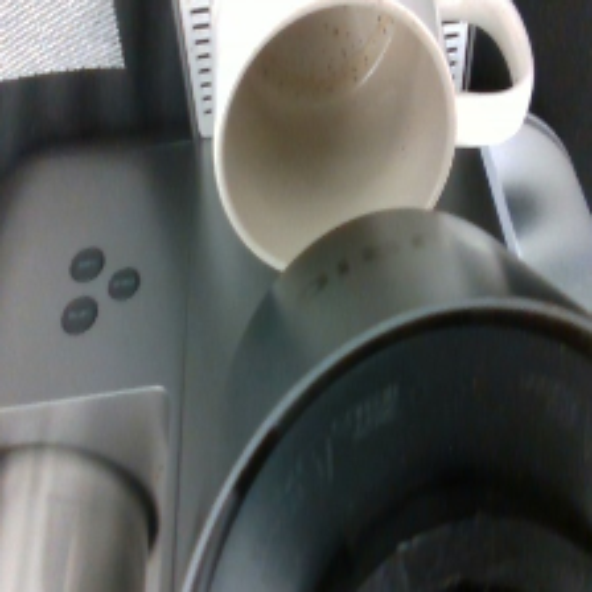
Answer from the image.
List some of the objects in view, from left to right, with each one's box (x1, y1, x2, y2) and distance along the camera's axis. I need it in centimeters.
stainless steel cylinder: [0, 449, 148, 592]; 28.8 cm
gray coffee machine: [0, 0, 592, 592]; 30.6 cm
white mug: [214, 0, 534, 270]; 33.0 cm

